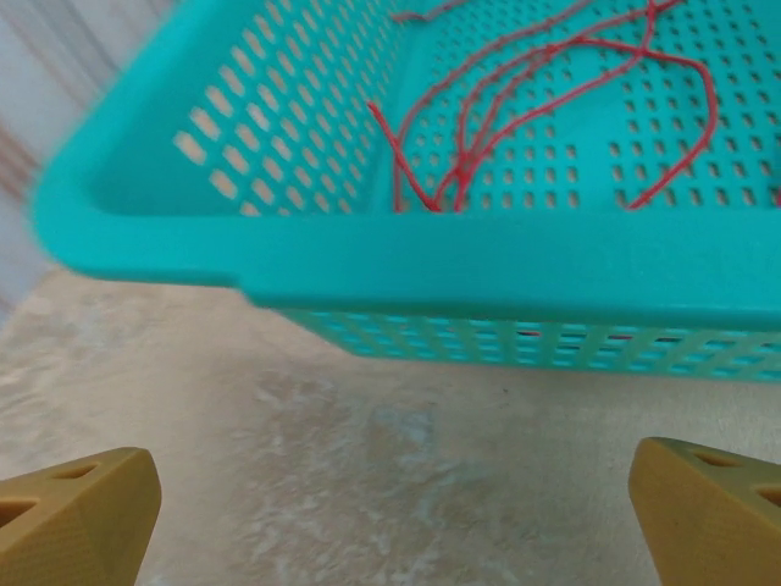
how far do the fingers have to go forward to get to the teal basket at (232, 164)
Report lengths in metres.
approximately 0.087 m

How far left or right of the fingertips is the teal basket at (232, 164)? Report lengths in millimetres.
51 mm left

